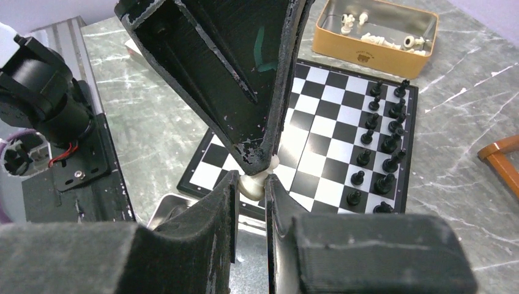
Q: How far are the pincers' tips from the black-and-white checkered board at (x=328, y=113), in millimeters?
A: Approximately 278 millimeters
